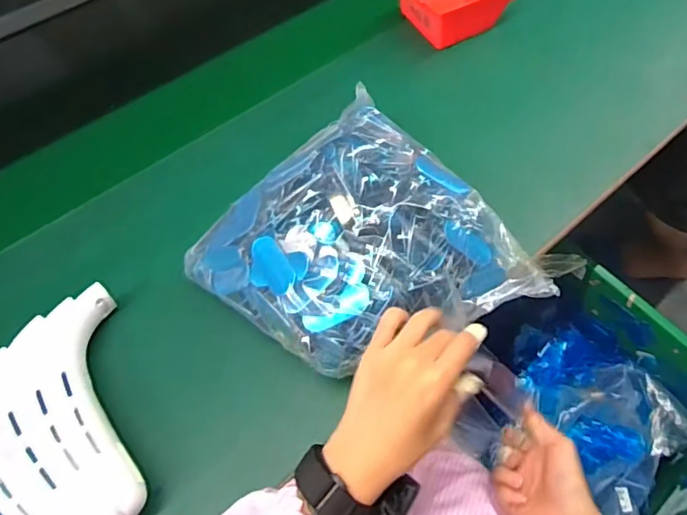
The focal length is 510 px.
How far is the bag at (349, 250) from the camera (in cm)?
47.7
